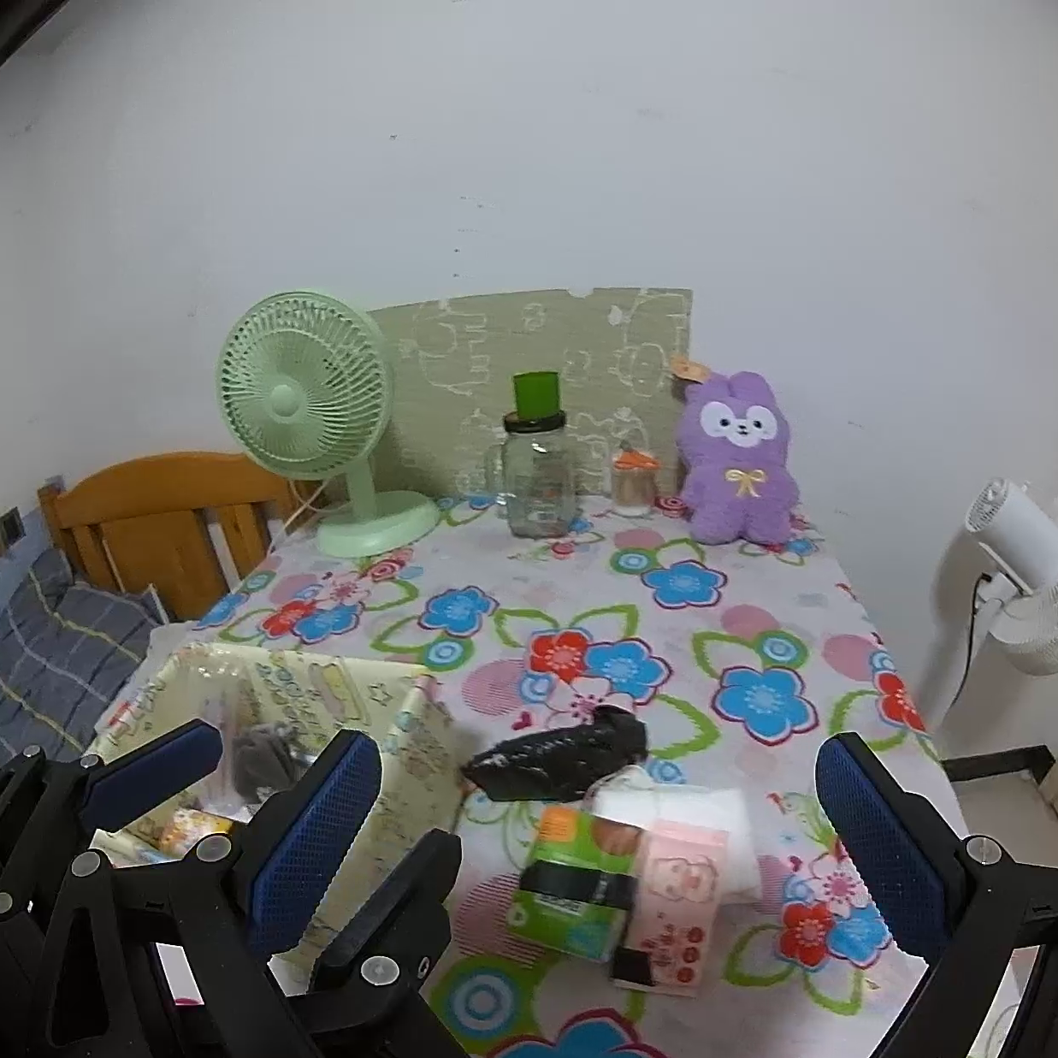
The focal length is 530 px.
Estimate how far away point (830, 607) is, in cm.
47.8
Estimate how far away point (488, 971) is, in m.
0.210
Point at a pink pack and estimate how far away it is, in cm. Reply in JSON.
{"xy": [677, 897], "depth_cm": 22.9}
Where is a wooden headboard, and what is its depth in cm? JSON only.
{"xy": [166, 512], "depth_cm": 76.2}
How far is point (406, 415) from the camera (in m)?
0.698
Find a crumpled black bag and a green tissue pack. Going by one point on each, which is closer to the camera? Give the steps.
Crumpled black bag: at (559, 756), depth ≈ 29.3 cm
Green tissue pack: at (576, 890), depth ≈ 22.4 cm
Comparison: 22.4 < 29.3
Closer: green tissue pack
